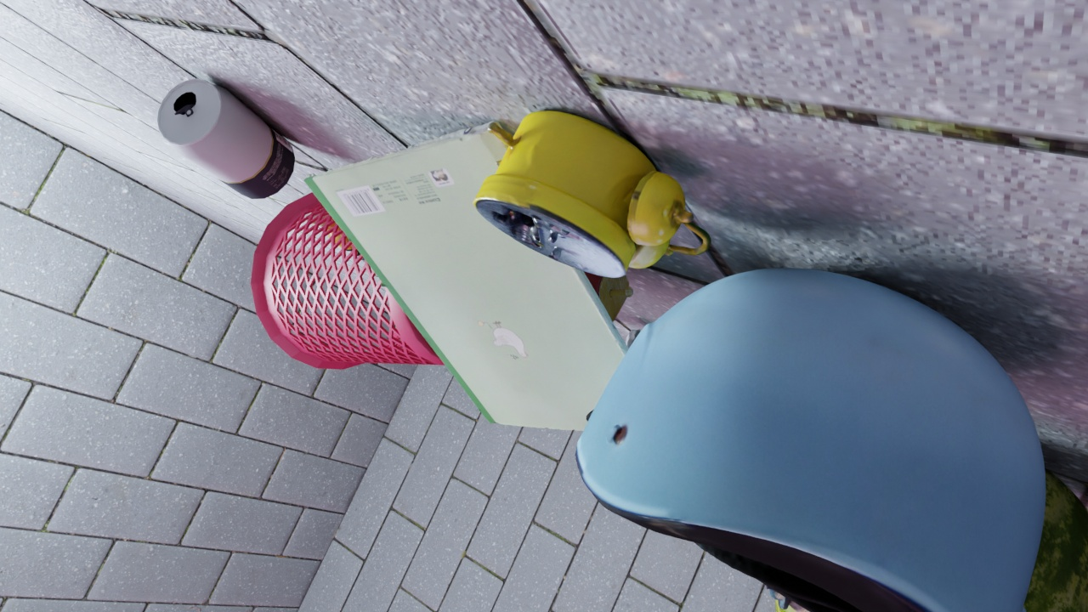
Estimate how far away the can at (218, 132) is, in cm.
66.0
